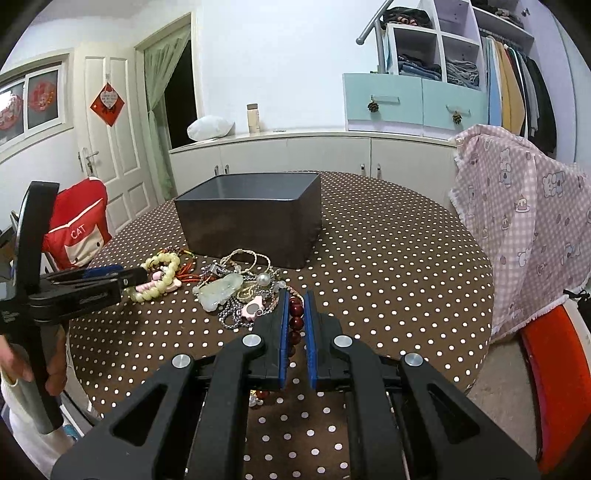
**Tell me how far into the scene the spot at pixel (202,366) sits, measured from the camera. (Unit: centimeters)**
Roughly 6.5 centimeters.

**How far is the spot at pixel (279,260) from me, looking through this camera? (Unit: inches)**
It's roughly 8.4 inches from the lens.

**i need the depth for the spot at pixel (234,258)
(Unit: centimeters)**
It's about 23.1 centimeters away.

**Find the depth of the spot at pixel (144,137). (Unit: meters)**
About 1.754 meters.

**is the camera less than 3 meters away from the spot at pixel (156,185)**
yes

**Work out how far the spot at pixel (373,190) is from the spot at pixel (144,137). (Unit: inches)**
Around 92.3 inches.

